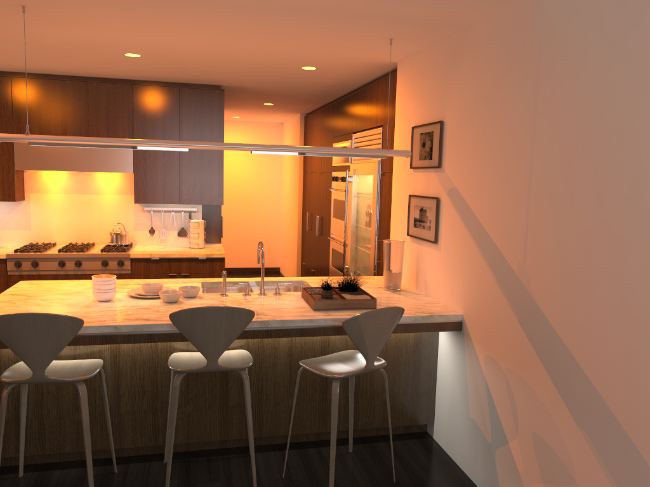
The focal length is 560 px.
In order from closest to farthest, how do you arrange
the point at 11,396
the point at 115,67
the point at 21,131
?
the point at 11,396
the point at 115,67
the point at 21,131

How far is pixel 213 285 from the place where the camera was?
13.4 feet

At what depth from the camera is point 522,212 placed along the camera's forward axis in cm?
272

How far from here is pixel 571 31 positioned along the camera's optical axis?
93.2 inches

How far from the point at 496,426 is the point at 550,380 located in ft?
1.88

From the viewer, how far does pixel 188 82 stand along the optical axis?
5630mm

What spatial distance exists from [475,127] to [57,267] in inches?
158

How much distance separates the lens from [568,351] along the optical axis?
2.39 meters

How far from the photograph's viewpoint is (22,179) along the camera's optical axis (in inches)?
221

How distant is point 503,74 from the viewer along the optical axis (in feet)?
9.46

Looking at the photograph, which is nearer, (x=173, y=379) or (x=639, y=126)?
(x=639, y=126)

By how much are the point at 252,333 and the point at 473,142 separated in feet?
5.36

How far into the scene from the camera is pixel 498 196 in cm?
293

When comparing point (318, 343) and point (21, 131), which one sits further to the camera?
point (21, 131)

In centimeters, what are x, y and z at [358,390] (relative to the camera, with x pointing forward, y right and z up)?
(355, 21, -93)

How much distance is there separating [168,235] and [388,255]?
3.03m

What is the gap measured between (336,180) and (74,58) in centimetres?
286

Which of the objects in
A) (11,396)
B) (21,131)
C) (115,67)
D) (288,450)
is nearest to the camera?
(11,396)

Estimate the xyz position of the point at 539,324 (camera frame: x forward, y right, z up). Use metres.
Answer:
(2.59, 0.98, -0.37)

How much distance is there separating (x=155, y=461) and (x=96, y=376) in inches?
24.7

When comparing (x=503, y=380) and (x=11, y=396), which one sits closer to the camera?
(x=503, y=380)

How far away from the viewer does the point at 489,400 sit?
3.02 meters

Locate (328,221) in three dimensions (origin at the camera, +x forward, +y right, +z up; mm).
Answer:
(6718, 42, 261)
